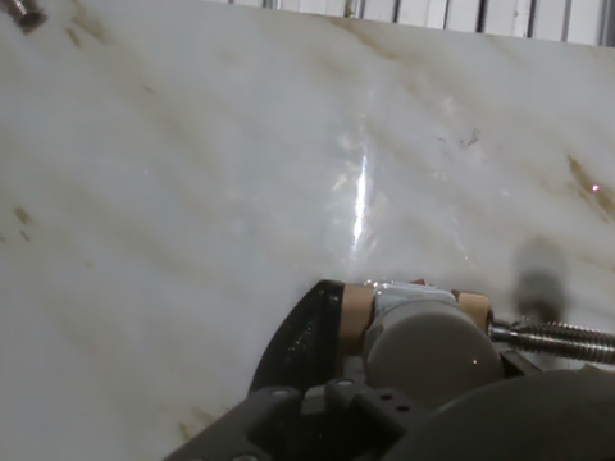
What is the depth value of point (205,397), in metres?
0.307 metres.
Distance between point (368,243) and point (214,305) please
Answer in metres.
0.088 metres.
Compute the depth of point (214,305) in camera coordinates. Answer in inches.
12.2 inches.
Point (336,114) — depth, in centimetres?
31.3 centimetres.
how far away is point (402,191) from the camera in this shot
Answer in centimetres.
30.9 centimetres.
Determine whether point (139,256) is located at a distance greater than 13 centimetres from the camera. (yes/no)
Yes.
